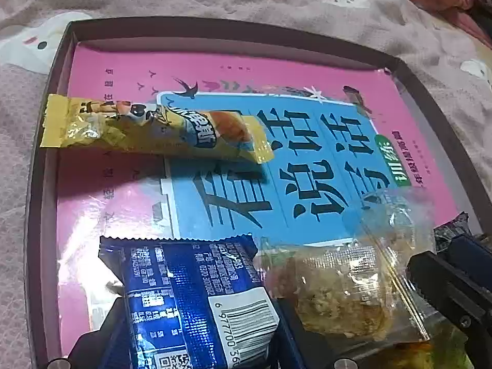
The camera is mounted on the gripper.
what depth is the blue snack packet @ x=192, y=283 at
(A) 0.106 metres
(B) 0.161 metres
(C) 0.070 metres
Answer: (A)
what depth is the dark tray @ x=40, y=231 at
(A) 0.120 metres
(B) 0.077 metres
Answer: (A)
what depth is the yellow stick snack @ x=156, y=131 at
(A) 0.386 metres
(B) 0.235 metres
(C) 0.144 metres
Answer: (C)
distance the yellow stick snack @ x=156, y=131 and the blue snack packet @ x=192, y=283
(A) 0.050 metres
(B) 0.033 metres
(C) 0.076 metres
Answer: (C)
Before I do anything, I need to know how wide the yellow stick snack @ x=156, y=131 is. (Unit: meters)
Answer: 0.024 metres
